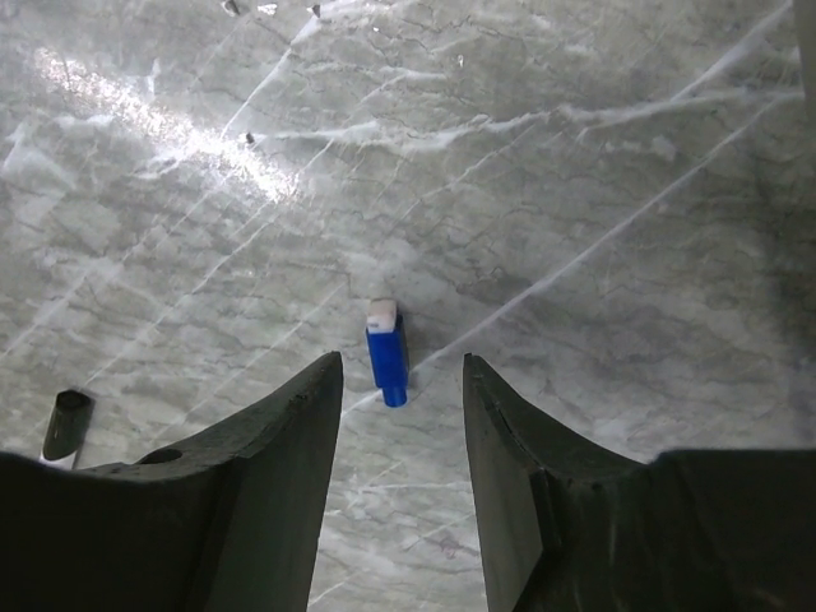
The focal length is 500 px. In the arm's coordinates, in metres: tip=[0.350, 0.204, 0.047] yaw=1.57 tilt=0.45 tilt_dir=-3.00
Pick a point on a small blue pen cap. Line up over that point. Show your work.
Small blue pen cap: pixel (384, 321)
Going straight down, the gripper lands at: (409, 320)
Offset right in the picture ≈ -0.008 m
Offset up in the picture ≈ 0.002 m
Picture right, in the arm's axes = (cos(yaw), sin(yaw)) = (cos(1.57), sin(1.57)) = (0.001, 1.000)
Picture up, in the arm's axes = (-sin(yaw), cos(yaw)) = (-1.000, 0.001)
Move = offset right × picture right + offset up × picture up = -0.008 × (0.001, 1.000) + 0.002 × (-1.000, 0.001) = (-0.002, -0.008) m
Target = tip + move = (0.350, 0.204) + (-0.002, -0.008) = (0.348, 0.196) m
Length of the move = √((-0.002)² + (-0.008)²) = 0.008 m
Lined up before moving (within 0.02 m)? 0.008 < 0.02, so yes
